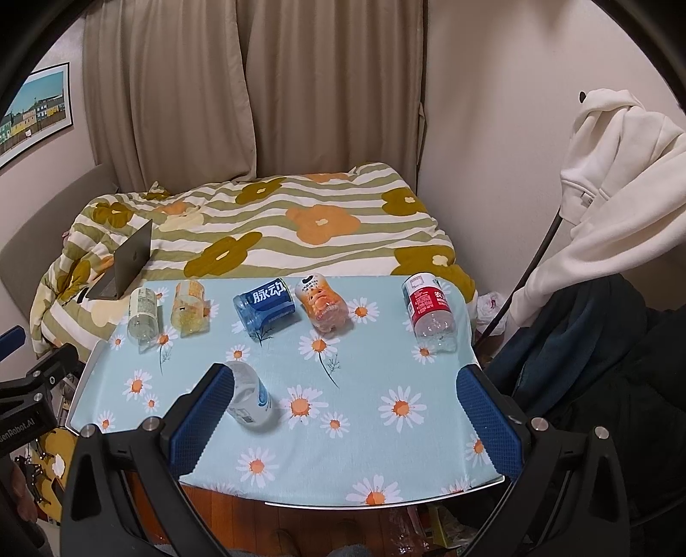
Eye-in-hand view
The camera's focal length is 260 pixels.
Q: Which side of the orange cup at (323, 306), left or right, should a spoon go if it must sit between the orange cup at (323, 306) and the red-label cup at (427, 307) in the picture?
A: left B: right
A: B
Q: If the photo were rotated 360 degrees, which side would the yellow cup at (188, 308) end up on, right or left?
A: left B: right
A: A
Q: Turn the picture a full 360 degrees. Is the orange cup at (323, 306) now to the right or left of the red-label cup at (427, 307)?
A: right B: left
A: B
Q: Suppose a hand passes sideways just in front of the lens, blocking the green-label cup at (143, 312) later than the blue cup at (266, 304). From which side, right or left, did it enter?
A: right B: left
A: A
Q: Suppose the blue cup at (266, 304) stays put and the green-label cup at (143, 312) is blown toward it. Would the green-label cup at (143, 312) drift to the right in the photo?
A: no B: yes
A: B
